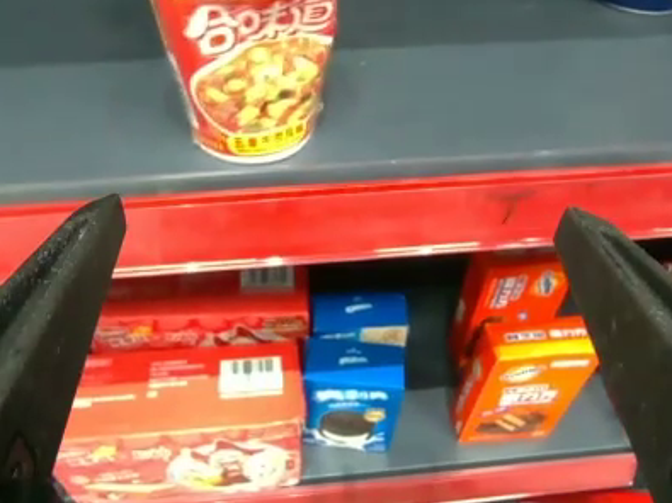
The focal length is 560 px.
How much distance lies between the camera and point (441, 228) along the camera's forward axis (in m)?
0.289

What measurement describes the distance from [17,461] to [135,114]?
0.257 meters

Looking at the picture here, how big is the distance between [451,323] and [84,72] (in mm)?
508

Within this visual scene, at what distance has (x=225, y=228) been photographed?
26.9cm

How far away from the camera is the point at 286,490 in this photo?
21.84 inches

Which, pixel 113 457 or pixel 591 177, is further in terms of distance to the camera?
pixel 113 457

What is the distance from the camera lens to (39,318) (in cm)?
8.6

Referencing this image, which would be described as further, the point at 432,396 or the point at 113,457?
the point at 432,396

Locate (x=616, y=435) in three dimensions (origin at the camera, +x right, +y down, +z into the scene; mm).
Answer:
(303, 201, 622)

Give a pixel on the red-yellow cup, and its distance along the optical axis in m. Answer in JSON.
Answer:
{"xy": [242, 41], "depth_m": 0.234}

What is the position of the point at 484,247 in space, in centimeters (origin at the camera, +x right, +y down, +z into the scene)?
(7.7, -0.2, 29.7)

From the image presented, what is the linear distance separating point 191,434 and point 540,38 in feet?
1.294

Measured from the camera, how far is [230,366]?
48.6 cm

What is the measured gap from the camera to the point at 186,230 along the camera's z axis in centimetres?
26.7

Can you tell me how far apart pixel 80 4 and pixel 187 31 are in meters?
0.227

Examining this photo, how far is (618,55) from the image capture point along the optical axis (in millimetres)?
372

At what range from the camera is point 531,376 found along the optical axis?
51.9 centimetres

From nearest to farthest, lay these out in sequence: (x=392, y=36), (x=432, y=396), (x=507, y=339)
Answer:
(x=392, y=36)
(x=507, y=339)
(x=432, y=396)
